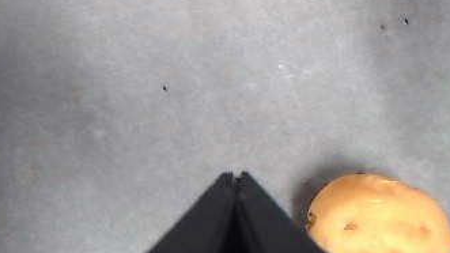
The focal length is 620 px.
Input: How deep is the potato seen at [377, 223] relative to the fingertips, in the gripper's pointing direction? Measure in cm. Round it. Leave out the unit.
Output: 22
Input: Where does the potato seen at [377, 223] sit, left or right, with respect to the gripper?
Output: right
